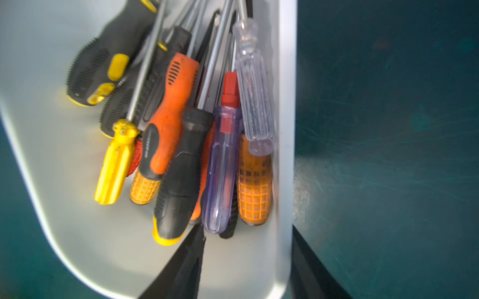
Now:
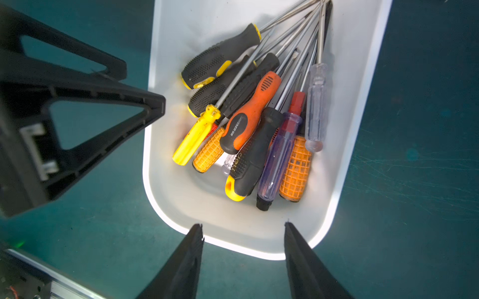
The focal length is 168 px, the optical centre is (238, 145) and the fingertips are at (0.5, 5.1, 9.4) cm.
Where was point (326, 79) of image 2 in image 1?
[259, 43]
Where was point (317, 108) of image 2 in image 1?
[250, 90]
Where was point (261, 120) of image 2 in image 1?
[181, 127]
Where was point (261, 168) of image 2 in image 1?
[192, 194]
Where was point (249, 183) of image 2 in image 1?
[179, 220]
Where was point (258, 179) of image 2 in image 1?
[192, 210]
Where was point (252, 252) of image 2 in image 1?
out of view
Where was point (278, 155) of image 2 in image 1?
[218, 170]
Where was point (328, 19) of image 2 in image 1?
out of view
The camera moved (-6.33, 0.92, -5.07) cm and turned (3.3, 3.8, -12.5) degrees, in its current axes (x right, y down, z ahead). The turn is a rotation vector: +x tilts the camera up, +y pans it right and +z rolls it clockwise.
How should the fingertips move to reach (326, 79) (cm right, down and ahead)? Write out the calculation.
In image 1: (259, 43)
Lens distortion: small
Without the rotation = (259, 43) rotated by (-3.3, -3.8, 12.5) degrees = (267, 62)
Shift in x = 267 - 326 = -59 px
Pixels from centre = 267 - 238 = 29 px
Depth = (focal length * move right - pixels from centre * move ahead) / shift = (168 * (-6.33) - 29 * (-5.07)) / (-59) = (-1063.44 - (-147.03)) / (-59) = -916.41 / (-59) = 15.5 cm
Right of the camera: about 8.1 cm
Down from the camera: about -5.7 cm
From the fingertips = (right, down, depth) - fingertips = (8.1, -5.7, 15.5) - (0.5, 5.1, 9.4) = (7.6, -10.8, 6.1) cm
Between the fingers? no
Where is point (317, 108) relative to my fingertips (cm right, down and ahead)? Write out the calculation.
In image 1: (250, 90)
Lens distortion: small
Without the rotation = (250, 90) rotated by (-3.3, -3.8, 12.5) degrees = (249, 103)
Shift in x = 249 - 317 = -68 px
Pixels from centre = 249 - 238 = 11 px
Depth = (focal length * move right - pixels from centre * move ahead) / shift = (168 * (-6.33) - 11 * (-5.07)) / (-68) = (-1063.44 - (-55.77)) / (-68) = -1007.67 / (-68) = 14.8 cm
Right of the camera: about 7.0 cm
Down from the camera: about -3.1 cm
From the fingertips = (right, down, depth) - fingertips = (7.0, -3.1, 14.8) - (0.5, 5.1, 9.4) = (6.5, -8.2, 5.4) cm
Between the fingers? no
